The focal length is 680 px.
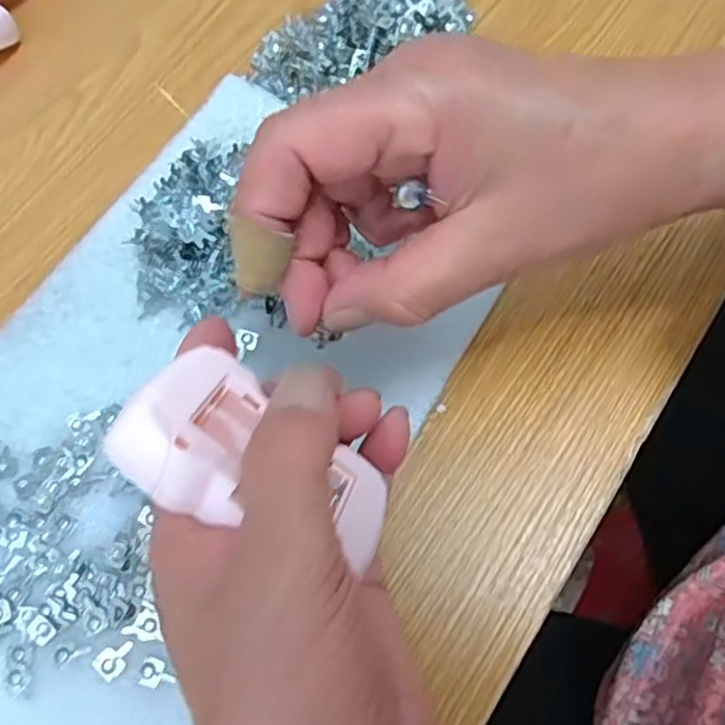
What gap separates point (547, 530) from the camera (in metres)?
0.28

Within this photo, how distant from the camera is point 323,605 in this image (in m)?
0.16

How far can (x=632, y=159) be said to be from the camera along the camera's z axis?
187 mm

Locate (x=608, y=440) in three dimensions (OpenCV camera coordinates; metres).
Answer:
(0.103, 0.033, 0.291)

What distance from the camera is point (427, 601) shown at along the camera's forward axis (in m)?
0.26

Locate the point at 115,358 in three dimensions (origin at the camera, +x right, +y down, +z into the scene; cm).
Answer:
(-11.1, -0.2, 30.2)

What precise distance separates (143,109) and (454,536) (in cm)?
28.3

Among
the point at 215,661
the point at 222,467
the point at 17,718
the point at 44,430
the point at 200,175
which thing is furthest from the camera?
the point at 200,175

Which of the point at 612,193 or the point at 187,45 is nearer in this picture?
the point at 612,193

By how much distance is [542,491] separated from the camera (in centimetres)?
28.1

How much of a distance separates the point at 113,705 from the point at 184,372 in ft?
0.43

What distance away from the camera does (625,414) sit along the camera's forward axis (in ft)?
0.97

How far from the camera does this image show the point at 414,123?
177 mm

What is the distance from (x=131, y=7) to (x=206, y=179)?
170 millimetres

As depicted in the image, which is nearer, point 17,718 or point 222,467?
point 222,467

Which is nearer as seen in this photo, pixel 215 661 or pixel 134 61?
pixel 215 661

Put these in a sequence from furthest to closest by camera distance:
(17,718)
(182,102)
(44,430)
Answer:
(182,102)
(44,430)
(17,718)

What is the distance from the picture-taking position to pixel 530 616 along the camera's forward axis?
0.26 metres

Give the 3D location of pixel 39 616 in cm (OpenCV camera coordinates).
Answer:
(-12.4, 9.8, 25.5)

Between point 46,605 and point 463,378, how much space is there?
0.632ft

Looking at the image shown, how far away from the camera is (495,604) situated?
26.5 centimetres

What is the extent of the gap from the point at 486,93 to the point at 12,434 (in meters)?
0.24

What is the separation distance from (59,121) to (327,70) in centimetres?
15.1
